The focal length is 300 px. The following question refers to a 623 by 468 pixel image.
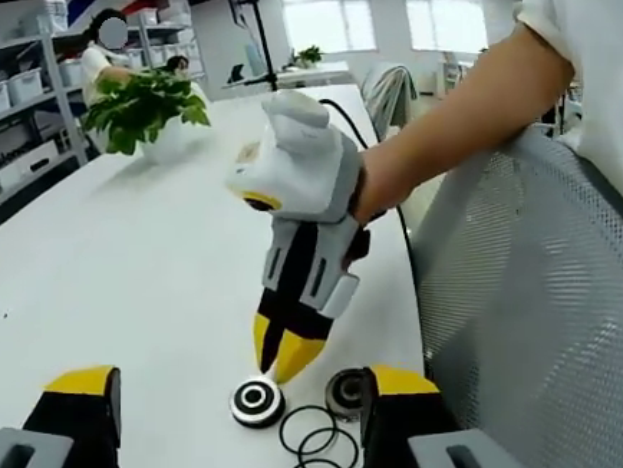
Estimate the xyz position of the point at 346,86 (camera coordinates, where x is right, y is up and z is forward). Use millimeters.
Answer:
(235, 850, 1626)

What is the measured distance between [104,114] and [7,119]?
190.0 centimetres

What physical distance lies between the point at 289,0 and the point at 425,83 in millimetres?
3002

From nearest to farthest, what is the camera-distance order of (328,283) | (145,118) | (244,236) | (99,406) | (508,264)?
(99,406) → (328,283) → (508,264) → (244,236) → (145,118)

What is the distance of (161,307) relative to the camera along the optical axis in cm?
31.7

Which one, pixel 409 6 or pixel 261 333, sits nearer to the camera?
pixel 261 333

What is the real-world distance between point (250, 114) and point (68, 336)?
1.14 meters

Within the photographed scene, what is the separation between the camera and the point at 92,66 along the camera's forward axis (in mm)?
1063

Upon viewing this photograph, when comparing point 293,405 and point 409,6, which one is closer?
point 293,405

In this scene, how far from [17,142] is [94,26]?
4.826 ft

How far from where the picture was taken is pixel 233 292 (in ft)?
1.10

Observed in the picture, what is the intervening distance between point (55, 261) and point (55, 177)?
2403mm

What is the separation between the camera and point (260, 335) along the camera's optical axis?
9.17 inches

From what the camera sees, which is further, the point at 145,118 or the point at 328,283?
the point at 145,118

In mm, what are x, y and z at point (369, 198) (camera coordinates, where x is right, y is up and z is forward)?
(43, 25, 220)

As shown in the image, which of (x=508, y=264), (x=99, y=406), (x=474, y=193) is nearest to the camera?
(x=99, y=406)

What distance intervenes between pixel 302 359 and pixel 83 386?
0.16 metres

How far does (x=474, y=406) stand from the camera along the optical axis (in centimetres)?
19.9

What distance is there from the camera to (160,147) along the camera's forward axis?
771 millimetres

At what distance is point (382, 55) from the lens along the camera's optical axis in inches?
192.63

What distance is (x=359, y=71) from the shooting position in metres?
5.13

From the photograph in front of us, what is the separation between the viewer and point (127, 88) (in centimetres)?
66.1

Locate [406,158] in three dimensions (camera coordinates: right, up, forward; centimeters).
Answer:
(7.9, 6.0, 23.4)
